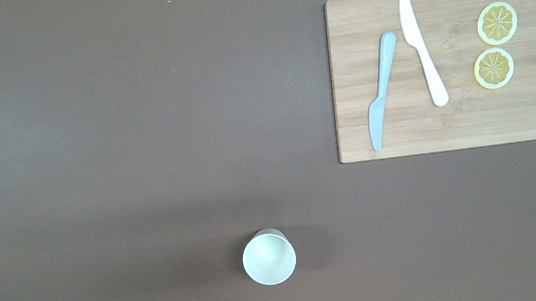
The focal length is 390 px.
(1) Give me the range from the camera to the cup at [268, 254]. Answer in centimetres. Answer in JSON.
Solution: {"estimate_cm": 56.9}
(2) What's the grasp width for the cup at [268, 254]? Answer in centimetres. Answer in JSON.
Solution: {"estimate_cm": 7.6}
